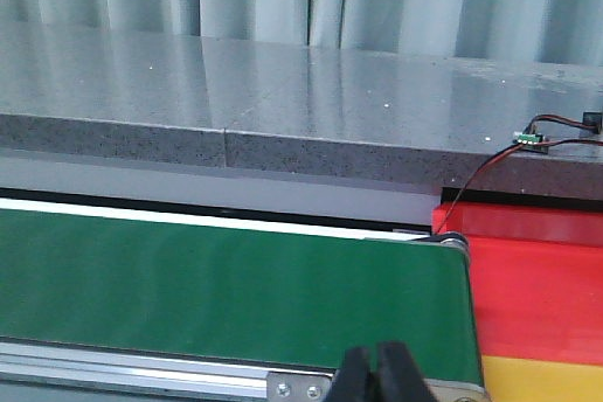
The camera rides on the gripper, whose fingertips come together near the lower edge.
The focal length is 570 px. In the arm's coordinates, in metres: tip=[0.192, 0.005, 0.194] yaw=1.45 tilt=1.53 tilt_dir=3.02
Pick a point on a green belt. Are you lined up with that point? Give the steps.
Green belt: at (223, 293)
Where the gripper would land if lowered straight down: below the picture
Offset right in the picture ≈ -0.090 m
Offset up in the picture ≈ 0.214 m
Picture right, in the arm's axes = (cos(yaw), sin(yaw)) = (cos(1.45), sin(1.45)) = (0.121, 0.993)
Picture up, in the arm's axes = (-sin(yaw), cos(yaw)) = (-0.993, 0.121)
Move = offset right × picture right + offset up × picture up = -0.090 × (0.121, 0.993) + 0.214 × (-0.993, 0.121) = (-0.223, -0.063) m
Goal = tip + move = (0.192, 0.005) + (-0.223, -0.063) = (-0.031, -0.058) m
Distance to move = √((-0.223)² + (-0.063)²) = 0.232 m
Lined up (within 0.02 m)? 0.232 ≥ 0.02, so no
